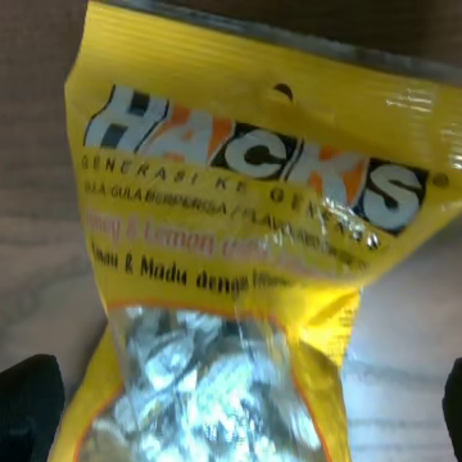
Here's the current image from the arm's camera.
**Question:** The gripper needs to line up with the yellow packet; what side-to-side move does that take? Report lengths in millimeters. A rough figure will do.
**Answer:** Right by 9 mm

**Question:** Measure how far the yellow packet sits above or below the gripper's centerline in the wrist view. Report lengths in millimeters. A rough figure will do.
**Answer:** Up by 46 mm

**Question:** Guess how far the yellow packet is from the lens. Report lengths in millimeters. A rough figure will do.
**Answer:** Approx. 99 mm

